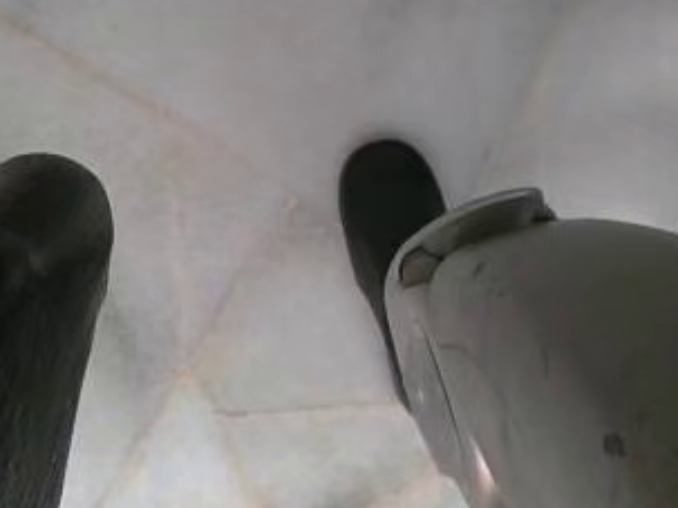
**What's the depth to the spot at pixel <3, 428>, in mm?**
71 millimetres.

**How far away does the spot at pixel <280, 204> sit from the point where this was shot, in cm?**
59.6 centimetres.

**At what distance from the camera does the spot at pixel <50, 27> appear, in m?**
0.573 metres.

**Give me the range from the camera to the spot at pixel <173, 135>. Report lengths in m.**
0.586 metres.

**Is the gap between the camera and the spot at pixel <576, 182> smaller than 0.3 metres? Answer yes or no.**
No.

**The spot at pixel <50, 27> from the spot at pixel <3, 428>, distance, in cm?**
55.0 centimetres.

